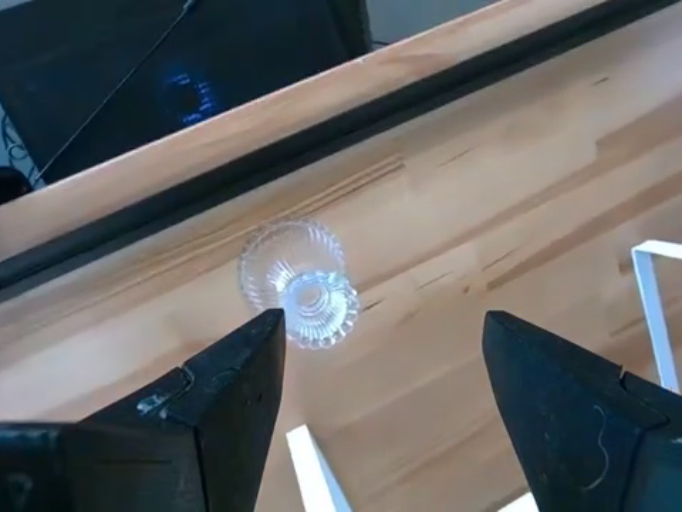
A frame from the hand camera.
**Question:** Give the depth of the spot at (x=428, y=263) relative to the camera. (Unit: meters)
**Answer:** 0.324 m.

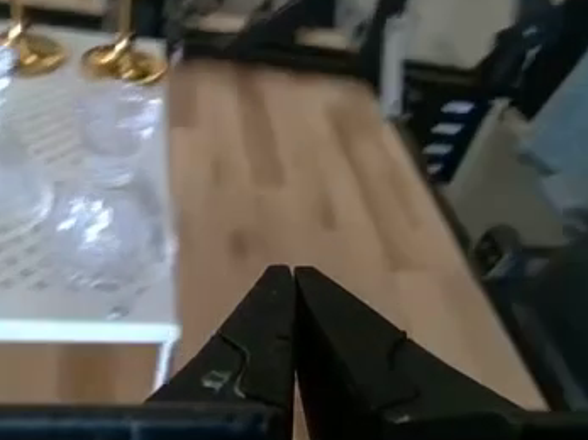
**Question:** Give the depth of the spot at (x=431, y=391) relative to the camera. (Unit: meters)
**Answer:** 0.063 m.

